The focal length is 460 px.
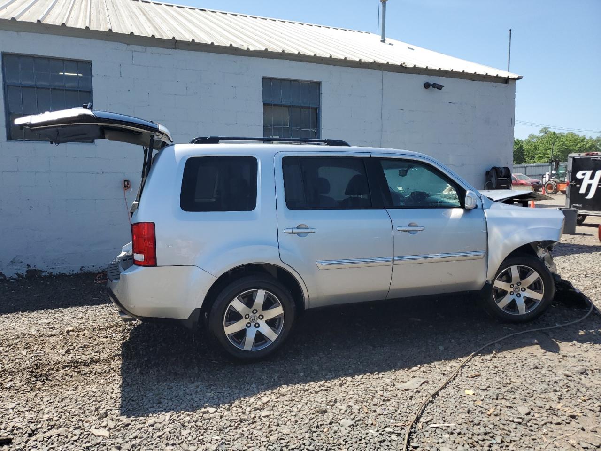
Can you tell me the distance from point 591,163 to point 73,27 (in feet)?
43.8

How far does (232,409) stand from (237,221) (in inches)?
58.5

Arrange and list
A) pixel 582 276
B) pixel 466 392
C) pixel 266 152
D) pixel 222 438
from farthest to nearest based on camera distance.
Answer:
pixel 582 276 > pixel 266 152 > pixel 466 392 > pixel 222 438

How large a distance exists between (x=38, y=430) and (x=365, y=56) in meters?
9.21

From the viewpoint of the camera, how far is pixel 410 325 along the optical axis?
4.95 metres

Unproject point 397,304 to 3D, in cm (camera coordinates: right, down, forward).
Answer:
(119, 97, 558)

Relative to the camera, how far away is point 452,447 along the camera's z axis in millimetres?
2812

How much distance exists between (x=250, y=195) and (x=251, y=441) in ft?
6.48

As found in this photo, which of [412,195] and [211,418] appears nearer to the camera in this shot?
[211,418]

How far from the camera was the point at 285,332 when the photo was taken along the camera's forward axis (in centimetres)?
403

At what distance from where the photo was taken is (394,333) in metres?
4.73

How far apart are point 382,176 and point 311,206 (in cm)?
85

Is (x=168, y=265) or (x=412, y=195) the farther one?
(x=412, y=195)

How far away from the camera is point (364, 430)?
3.00 m

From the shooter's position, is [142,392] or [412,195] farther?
[412,195]

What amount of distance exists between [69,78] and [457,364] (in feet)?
23.8

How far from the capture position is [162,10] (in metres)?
10.7

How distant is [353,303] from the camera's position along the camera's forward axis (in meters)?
4.35

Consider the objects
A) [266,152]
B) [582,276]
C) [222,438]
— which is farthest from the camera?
[582,276]

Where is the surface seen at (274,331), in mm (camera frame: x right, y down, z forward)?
(-225, 931, 4012)

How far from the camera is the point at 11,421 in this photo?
3.13m

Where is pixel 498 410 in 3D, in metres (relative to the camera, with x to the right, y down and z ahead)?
(1.40, 1.31, 3.23)

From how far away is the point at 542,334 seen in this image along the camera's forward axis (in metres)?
4.64
